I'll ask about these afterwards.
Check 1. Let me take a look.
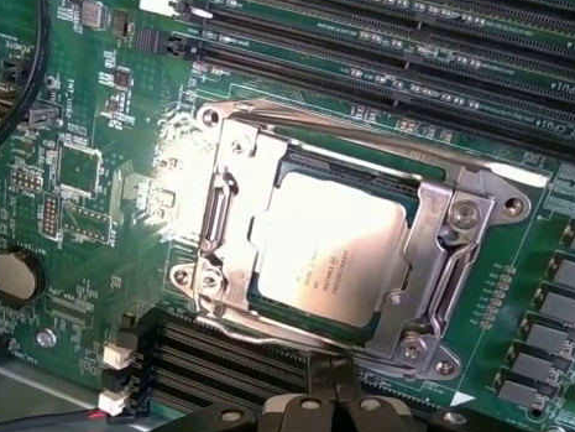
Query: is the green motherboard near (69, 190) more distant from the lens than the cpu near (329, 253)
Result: yes
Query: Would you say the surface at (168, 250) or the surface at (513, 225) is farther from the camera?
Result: surface at (168, 250)
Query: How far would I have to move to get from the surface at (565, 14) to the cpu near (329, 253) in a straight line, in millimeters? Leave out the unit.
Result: 88
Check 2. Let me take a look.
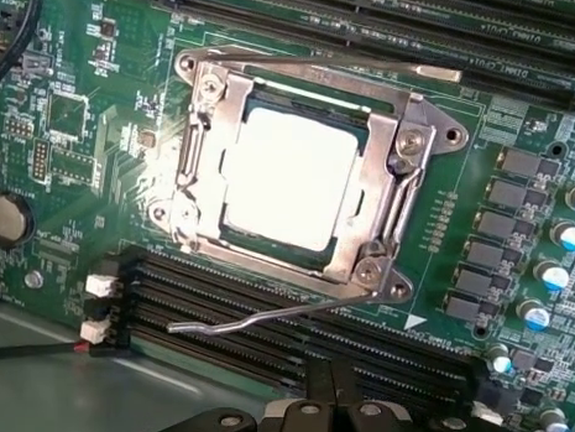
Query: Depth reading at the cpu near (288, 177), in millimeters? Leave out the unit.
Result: 166
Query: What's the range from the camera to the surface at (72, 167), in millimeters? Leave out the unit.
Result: 194
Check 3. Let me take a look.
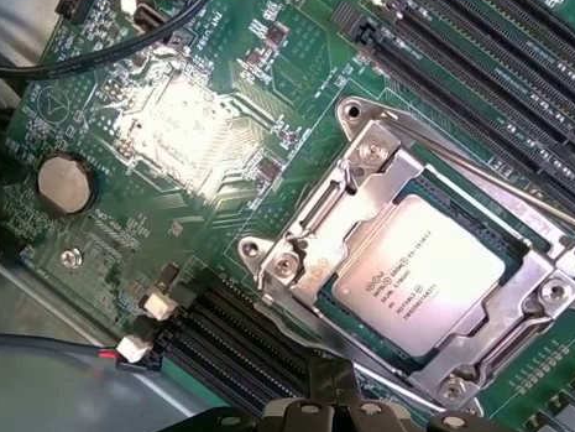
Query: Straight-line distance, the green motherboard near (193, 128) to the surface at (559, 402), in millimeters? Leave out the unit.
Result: 150
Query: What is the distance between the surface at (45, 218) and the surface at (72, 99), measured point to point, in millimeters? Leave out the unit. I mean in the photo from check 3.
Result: 46
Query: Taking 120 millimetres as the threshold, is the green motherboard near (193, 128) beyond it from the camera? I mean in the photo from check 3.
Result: yes
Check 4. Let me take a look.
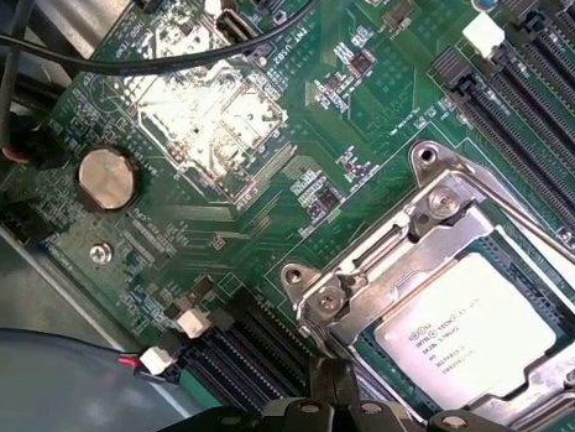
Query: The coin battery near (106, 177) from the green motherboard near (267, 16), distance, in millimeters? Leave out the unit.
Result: 72
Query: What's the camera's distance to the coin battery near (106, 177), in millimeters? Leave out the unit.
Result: 162
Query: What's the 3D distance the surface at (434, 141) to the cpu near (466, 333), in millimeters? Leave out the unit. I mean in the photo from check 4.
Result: 58
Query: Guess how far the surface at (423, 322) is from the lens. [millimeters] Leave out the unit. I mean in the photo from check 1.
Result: 148
